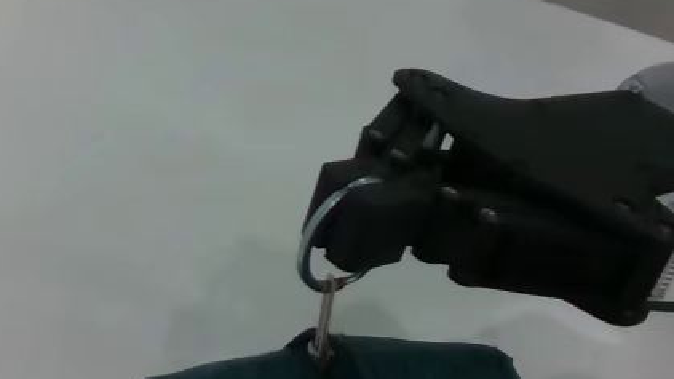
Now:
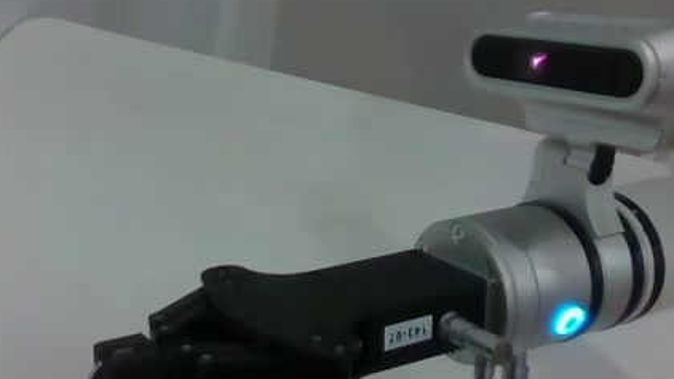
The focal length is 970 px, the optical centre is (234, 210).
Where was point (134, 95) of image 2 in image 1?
out of view
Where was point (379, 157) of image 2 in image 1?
[496, 48]
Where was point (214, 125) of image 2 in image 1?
out of view
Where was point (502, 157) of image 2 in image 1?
[626, 61]
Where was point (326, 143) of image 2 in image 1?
[442, 28]
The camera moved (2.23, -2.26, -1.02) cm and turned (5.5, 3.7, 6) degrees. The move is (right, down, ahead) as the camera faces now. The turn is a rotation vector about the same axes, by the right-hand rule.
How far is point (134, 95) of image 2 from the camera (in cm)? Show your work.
In image 1: out of view, so can't triangulate
Estimated depth ≈ 70.5 cm
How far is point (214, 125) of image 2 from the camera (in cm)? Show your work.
In image 1: out of view, so can't triangulate
Estimated depth ≈ 68.9 cm
